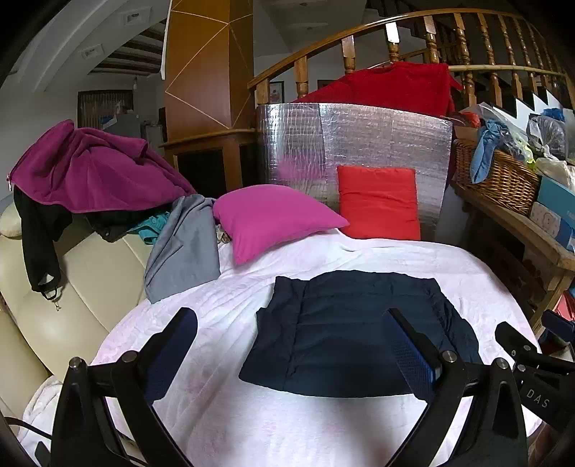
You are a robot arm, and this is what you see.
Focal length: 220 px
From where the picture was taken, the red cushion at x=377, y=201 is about 97.8 cm away.
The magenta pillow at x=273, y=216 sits 69.9 cm from the camera.
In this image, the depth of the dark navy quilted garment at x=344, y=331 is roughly 40.5 cm.
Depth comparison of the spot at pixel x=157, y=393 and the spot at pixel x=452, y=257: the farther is the spot at pixel x=452, y=257.
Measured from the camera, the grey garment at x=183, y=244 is 70.4 cm away.
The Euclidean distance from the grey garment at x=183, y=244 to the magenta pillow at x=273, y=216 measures 32.5 cm.
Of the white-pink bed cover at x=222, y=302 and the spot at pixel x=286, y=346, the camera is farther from the white-pink bed cover at x=222, y=302.
